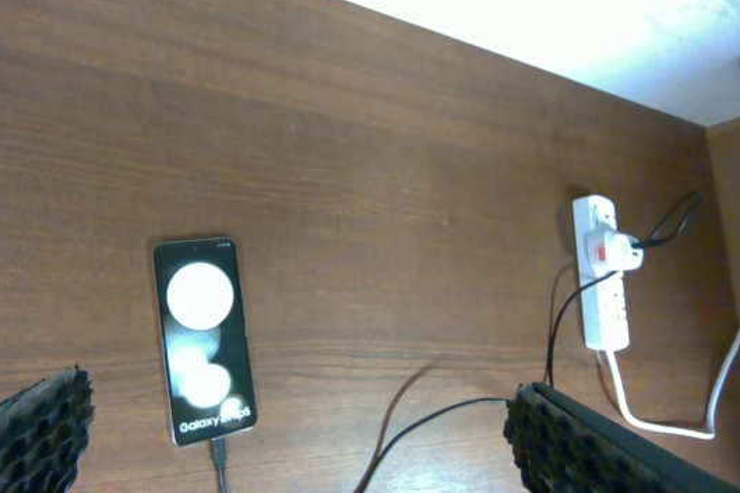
If the image were flipped top-to-bottom, would the socket lie to the left or right of the phone?
Right.
Would it be accurate to say the socket is farther from the camera than the phone?
Yes.
If you stood where the camera is, facing the same way, which way, right or left, would you turn your head to look straight at the phone?
Left.
Imagine arms parked at each side of the frame. Which arm, left or right, would need to stretch more to reach the socket?
Left.
